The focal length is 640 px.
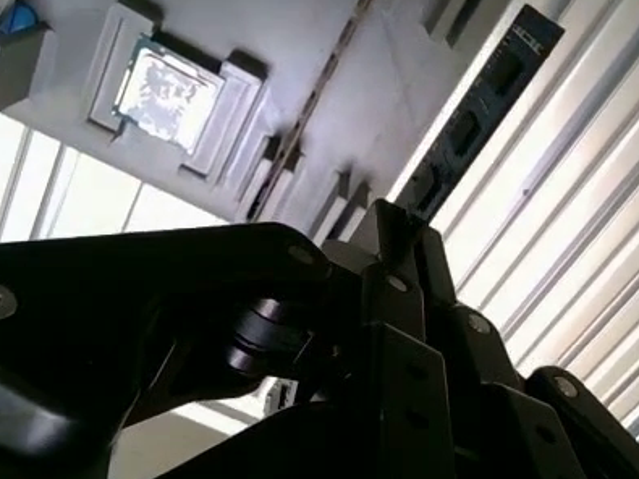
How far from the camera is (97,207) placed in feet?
1.063

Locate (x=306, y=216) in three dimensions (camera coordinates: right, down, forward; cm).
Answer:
(-0.6, -1.1, 30.5)

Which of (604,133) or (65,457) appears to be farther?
(604,133)

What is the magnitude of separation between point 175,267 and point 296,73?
0.644 feet

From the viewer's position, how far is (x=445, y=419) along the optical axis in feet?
0.269

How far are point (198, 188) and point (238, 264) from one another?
0.207m

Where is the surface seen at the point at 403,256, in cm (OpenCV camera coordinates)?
(1.8, 0.4, 13.3)

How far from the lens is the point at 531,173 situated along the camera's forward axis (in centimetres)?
29.5

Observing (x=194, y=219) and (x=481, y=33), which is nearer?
(x=481, y=33)

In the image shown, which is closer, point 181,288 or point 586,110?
point 181,288

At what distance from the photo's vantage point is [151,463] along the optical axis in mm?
403

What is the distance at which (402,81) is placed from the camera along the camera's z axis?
0.898 feet

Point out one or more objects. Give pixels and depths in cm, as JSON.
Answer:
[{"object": "ram", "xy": [484, 114], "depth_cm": 13.8}]

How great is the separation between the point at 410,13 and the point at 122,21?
0.377ft

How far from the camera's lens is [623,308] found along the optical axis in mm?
324

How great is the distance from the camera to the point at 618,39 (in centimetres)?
26.4

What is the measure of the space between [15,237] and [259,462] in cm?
30.1

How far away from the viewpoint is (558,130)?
0.284 m
